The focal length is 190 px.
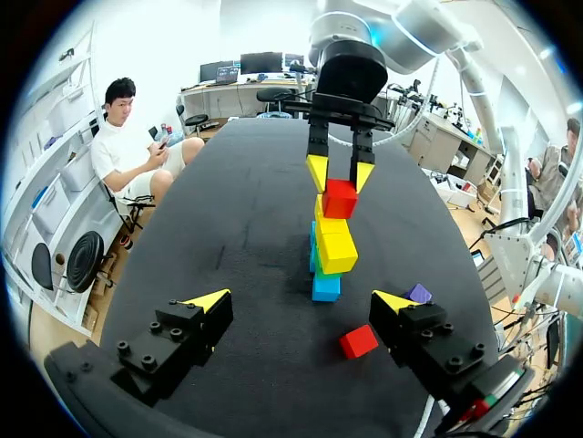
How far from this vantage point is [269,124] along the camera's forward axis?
632 mm

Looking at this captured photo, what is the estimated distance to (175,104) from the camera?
1818mm

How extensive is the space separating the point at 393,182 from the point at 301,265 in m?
0.33

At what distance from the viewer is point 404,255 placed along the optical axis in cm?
29.0

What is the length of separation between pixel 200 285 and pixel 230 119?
694 mm

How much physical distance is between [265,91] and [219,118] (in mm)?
1809

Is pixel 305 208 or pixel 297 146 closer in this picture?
pixel 305 208

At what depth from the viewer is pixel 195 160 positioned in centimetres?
44.4

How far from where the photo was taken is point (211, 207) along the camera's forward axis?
0.33 metres

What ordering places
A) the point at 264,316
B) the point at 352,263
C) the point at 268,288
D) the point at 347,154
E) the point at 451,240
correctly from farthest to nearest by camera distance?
the point at 347,154
the point at 451,240
the point at 268,288
the point at 264,316
the point at 352,263

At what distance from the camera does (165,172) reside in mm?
743

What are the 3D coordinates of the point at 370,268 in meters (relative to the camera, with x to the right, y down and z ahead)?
(0.105, 0.068, 0.270)

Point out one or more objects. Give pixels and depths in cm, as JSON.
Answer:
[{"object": "loose red cube", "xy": [358, 341], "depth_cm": 17.3}]

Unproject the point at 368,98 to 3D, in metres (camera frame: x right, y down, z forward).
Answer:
(0.077, -0.142, 0.175)

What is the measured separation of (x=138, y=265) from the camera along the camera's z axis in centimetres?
22.9

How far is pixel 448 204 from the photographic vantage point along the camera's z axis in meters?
1.68

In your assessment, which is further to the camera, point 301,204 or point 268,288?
point 301,204

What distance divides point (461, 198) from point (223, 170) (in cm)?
235.0
